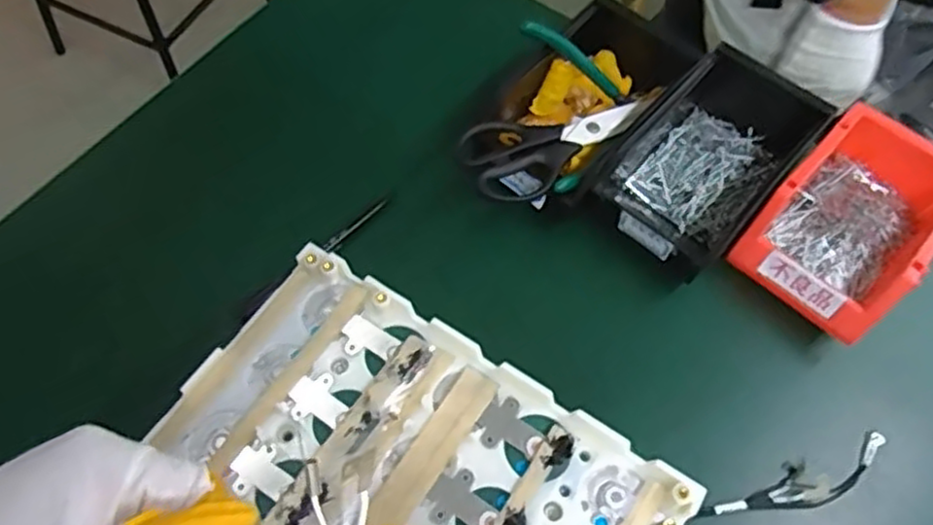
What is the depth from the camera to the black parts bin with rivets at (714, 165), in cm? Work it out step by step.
Opposite edges: (775, 75), (637, 243)
Actual span across the line of sight: about 17.4 cm
Apparent span = sqrt((775 - 637)^2 + (243 - 75)^2) = 217 px
Focal length: about 720 px
Depth = focal length * actual span / apparent span = 720 * 17.4 / 217 = 57.7 cm
